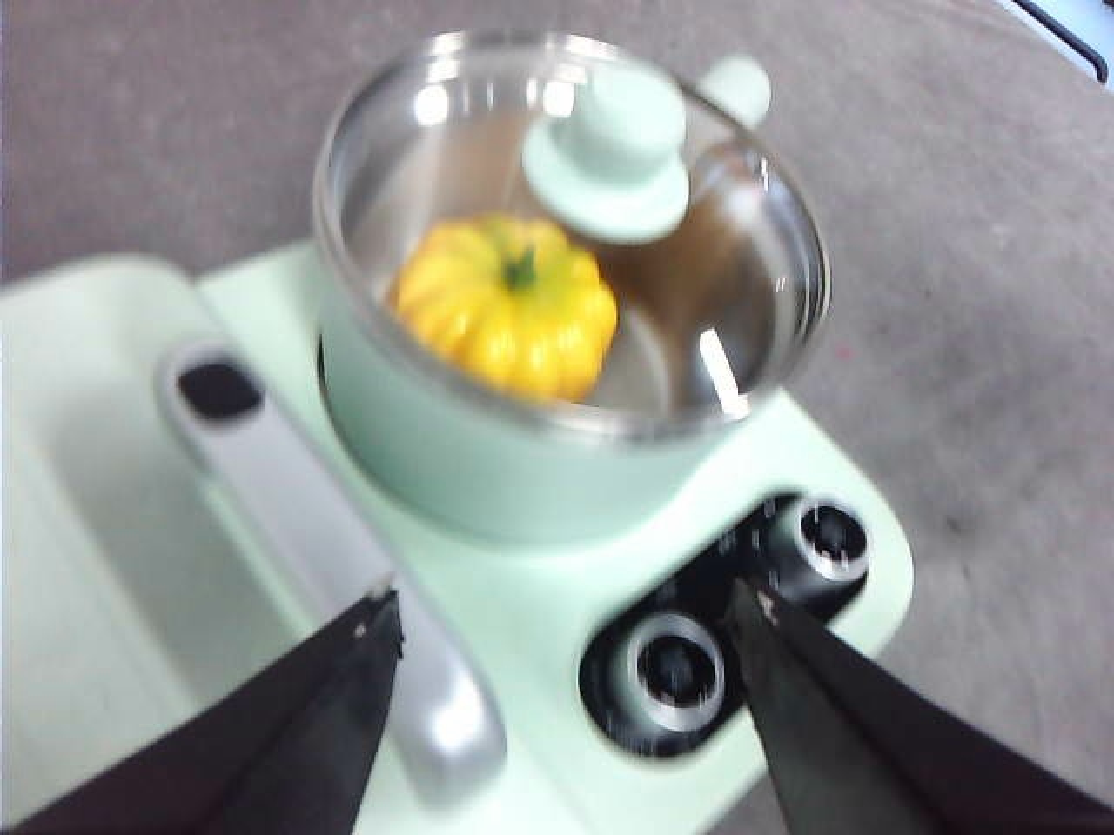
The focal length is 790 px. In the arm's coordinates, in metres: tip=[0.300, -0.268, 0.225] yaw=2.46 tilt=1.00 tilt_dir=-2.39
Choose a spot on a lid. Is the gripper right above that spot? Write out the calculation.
Lid: pixel (559, 155)
Spot straight below the gripper: (505, 734)
Offset right in the picture ≈ 0.000 m
Offset up in the picture ≈ 0.140 m
Picture right, in the arm's axes = (cos(yaw), sin(yaw)) = (cos(2.46), sin(2.46)) = (-0.777, 0.630)
Picture up, in the arm's axes = (-sin(yaw), cos(yaw)) = (-0.630, -0.777)
Move = offset right · picture right + offset up · picture up = 0.000 · (-0.777, 0.630) + 0.140 · (-0.630, -0.777) = (-0.088, -0.109) m
New position = tip + move = (0.300, -0.268) + (-0.088, -0.109) = (0.212, -0.377) m
Distance to move = √((-0.088)² + (-0.109)²) = 0.140 m
Lined up (within 0.02 m)? 0.140 ≥ 0.02, so no
